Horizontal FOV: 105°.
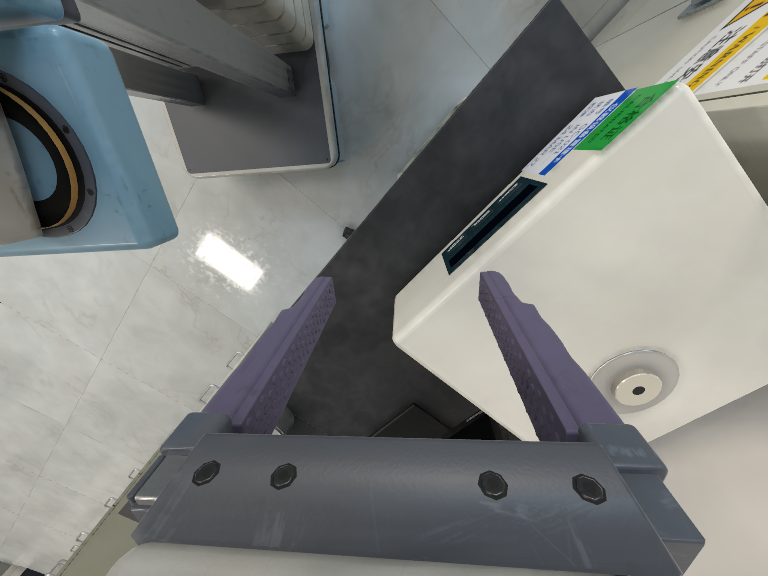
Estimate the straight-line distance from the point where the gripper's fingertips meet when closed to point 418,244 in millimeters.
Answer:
377

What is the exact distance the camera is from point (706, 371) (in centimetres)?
41.3

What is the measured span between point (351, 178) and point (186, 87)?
59.2 cm

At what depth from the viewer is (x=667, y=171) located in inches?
12.19

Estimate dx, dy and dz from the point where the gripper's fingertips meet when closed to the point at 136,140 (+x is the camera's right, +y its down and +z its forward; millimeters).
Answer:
(-235, -133, 101)

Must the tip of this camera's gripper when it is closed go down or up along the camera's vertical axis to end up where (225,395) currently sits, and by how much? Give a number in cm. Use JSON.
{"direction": "down", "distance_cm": 3.2}

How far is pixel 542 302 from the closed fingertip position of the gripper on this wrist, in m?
0.289

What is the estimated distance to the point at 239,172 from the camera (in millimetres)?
1048

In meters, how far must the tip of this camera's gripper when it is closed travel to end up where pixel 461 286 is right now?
0.231

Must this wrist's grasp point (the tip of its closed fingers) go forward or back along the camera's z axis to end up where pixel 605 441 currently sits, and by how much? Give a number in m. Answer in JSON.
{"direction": "back", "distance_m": 0.103}

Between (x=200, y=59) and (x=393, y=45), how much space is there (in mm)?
770

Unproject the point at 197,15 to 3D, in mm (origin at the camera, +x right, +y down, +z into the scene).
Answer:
(-309, -452, 493)

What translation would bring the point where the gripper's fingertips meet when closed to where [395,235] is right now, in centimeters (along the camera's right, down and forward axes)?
(0.9, -9.3, 36.1)

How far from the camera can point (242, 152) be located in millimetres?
1018

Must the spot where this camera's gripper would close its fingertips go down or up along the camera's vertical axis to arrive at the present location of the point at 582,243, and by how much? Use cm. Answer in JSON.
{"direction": "up", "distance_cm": 5.2}

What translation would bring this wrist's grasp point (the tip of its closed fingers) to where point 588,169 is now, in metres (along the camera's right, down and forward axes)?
(0.205, -0.125, 0.148)

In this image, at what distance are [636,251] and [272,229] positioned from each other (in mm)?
1312

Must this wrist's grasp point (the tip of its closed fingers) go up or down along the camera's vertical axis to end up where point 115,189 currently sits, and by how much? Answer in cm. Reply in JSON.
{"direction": "up", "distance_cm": 8.5}

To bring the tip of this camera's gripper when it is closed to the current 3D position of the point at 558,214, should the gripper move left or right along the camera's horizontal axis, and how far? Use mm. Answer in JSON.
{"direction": "right", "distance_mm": 185}

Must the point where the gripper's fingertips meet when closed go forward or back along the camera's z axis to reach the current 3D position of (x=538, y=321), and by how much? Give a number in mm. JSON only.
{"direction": "back", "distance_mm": 56}
